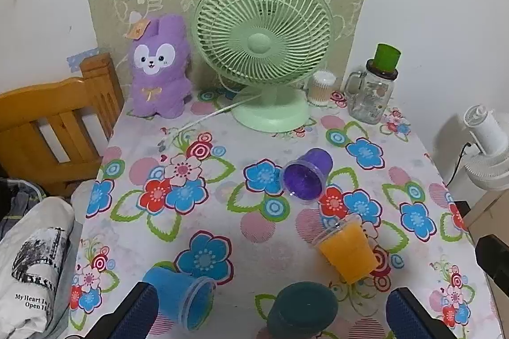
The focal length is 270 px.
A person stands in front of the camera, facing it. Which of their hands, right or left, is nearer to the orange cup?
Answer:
left
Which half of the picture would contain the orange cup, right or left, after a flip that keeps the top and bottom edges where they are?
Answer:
left
